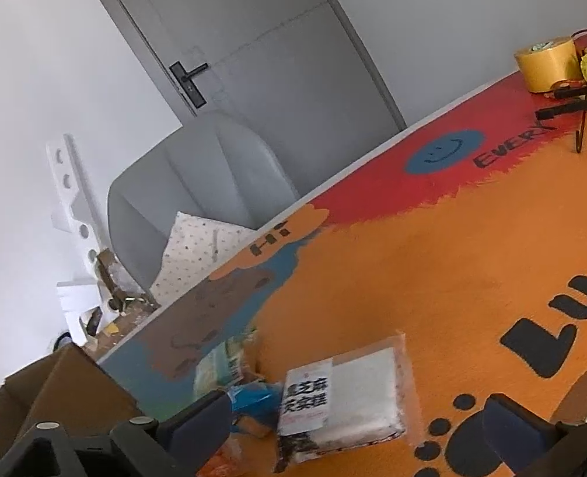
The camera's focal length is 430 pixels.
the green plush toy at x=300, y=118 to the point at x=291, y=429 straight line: No green plush toy visible
